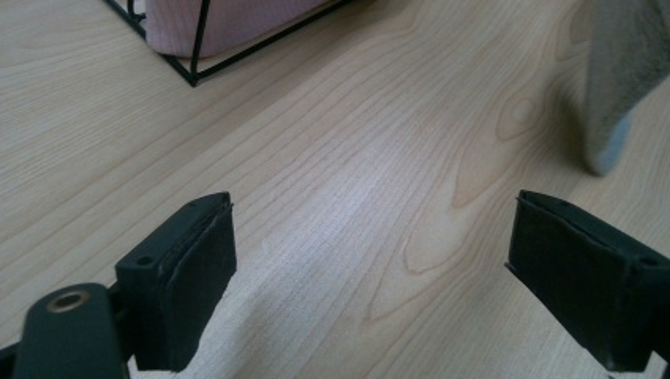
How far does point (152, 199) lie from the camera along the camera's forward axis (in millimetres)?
155

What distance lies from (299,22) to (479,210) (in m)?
0.162

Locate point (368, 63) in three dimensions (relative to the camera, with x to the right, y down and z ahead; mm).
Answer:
(21, -79, 214)

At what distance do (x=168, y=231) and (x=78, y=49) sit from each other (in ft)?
0.604

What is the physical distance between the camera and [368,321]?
0.140 meters

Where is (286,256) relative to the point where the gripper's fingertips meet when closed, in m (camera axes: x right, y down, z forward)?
(-0.031, 0.022, 0.036)

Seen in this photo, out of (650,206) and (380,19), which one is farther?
(380,19)

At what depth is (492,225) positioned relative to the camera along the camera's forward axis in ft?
0.551

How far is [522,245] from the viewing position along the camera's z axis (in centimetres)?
9.5

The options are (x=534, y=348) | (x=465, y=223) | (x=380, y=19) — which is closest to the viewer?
(x=534, y=348)

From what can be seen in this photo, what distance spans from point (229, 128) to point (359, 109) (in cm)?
7.2

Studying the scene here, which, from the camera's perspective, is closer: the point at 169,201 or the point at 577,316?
the point at 577,316

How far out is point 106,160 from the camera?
0.162 meters

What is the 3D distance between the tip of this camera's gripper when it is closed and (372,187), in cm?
5.9

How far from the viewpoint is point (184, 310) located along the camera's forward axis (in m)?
0.071

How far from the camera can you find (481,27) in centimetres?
24.6

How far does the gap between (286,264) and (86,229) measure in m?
0.087

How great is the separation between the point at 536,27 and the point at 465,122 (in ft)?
0.405

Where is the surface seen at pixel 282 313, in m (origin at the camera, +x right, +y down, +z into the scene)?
(-0.022, 0.050, 0.138)

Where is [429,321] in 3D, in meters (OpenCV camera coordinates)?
(0.039, 0.055, 0.142)

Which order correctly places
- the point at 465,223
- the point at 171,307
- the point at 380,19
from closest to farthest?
the point at 171,307 < the point at 465,223 < the point at 380,19

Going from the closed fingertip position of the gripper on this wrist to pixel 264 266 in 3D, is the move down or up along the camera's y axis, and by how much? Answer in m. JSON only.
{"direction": "down", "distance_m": 0.025}

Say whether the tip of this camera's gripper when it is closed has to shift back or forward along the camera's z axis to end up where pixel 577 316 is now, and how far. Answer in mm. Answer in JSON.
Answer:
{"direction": "back", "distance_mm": 37}

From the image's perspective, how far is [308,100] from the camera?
0.195 meters

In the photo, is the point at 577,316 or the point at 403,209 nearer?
the point at 577,316

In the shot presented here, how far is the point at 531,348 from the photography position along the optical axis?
0.463 feet

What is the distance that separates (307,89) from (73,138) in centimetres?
12.1
